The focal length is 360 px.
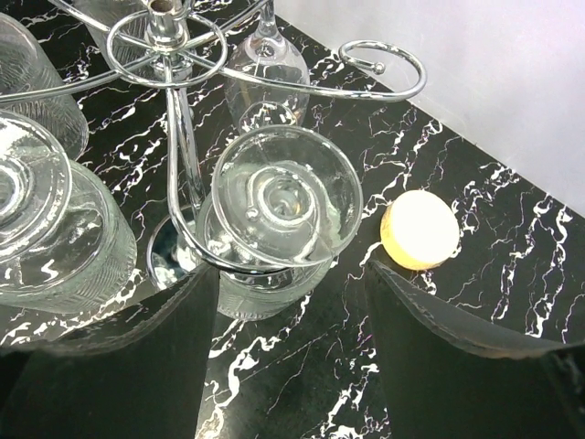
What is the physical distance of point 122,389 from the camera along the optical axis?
65mm

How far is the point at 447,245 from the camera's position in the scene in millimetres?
480

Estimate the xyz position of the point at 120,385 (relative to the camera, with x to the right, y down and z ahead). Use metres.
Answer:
(-0.032, 0.029, 0.064)

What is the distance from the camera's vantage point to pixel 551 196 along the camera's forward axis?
0.596m

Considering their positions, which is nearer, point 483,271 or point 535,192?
point 483,271

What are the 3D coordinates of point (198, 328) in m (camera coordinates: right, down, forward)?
(-0.031, 0.034, 0.115)

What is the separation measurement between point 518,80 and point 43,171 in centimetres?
57.9

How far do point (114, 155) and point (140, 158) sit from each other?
0.115 ft

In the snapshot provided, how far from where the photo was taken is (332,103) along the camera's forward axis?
60.1 centimetres

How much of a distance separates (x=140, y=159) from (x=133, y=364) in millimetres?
487

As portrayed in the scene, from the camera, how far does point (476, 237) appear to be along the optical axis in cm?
53.9

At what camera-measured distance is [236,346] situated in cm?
42.5

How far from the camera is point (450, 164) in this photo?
1.933 feet

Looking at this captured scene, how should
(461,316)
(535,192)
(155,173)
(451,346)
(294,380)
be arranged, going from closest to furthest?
(451,346), (461,316), (294,380), (155,173), (535,192)

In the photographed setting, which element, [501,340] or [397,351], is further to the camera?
[397,351]

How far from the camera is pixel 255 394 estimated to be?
40.7cm

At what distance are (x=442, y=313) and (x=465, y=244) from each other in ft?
1.617

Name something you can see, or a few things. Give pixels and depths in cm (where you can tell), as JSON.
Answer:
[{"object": "hanging glass", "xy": [288, 197]}, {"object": "wine glass rack", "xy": [177, 110]}, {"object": "round yellow disc", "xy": [420, 228], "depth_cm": 48.5}]
